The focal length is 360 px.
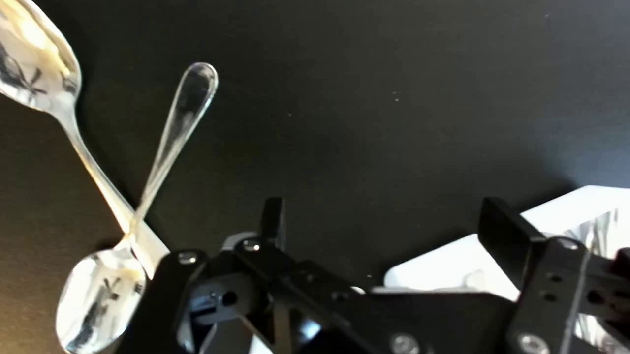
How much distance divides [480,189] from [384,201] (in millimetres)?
71

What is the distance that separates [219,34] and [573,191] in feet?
0.874

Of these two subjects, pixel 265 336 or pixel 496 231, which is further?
pixel 496 231

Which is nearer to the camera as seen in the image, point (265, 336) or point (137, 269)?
point (265, 336)

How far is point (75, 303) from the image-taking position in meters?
0.191

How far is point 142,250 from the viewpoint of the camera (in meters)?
0.210

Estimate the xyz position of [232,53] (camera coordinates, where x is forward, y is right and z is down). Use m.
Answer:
(0.194, -0.046, -0.067)

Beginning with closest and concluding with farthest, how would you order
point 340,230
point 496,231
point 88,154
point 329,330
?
1. point 329,330
2. point 496,231
3. point 88,154
4. point 340,230

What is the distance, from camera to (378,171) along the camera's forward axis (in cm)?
23.0

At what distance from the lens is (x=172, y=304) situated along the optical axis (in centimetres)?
8.9

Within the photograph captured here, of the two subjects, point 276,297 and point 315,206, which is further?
point 315,206

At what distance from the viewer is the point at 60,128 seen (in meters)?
0.187

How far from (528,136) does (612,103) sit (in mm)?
68

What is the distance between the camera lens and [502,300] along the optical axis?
0.094 meters

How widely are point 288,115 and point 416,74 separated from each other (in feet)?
0.268

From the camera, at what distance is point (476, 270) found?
258mm

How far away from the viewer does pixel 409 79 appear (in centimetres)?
21.8

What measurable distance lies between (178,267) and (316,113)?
0.132 m

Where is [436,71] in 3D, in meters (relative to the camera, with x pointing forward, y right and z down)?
(0.220, 0.073, -0.065)

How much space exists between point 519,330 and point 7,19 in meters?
0.211

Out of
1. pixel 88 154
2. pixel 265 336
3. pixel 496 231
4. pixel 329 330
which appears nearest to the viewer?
pixel 329 330

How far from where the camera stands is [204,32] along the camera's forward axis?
7.43 inches

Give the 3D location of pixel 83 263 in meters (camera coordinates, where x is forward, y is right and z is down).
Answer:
(0.195, -0.126, 0.046)
